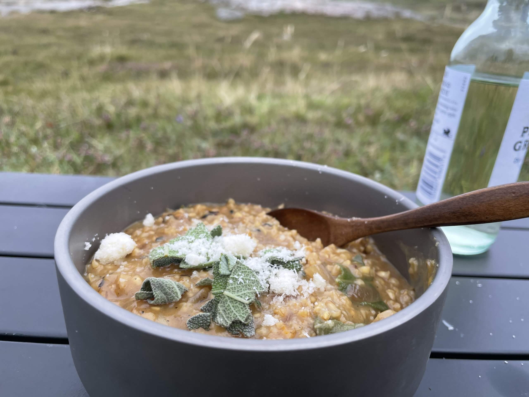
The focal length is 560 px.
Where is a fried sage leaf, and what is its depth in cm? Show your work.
Pixel: (185, 249)
Endpoints: (149, 261), (221, 233)
Span in pixels = sqrt((221 - 149)^2 + (261 - 233)^2) = 77 px
Actual span: about 3.1 cm
Distance from the camera = focal length * actual span / span in pixels = 560 * 3.1 / 77 = 22.5 cm
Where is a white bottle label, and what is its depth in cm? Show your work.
Pixel: (443, 133)
Endpoints: (424, 202), (459, 70)
Span in pixels = sqrt((459 - 424)^2 + (202 - 70)^2) = 137 px
Actual span: about 6.6 cm
Distance from the camera = focal length * actual span / span in pixels = 560 * 6.6 / 137 = 27.0 cm
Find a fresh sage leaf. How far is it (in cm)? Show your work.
Pixel: (160, 290)
Endpoints: (134, 294), (186, 290)
Span in pixels = sqrt((186 - 134)^2 + (294 - 290)^2) = 52 px
Actual span: about 1.9 cm
Distance from the camera = focal length * actual span / span in pixels = 560 * 1.9 / 52 = 20.5 cm
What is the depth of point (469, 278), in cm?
26.7
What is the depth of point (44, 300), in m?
0.237
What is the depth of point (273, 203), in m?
0.284
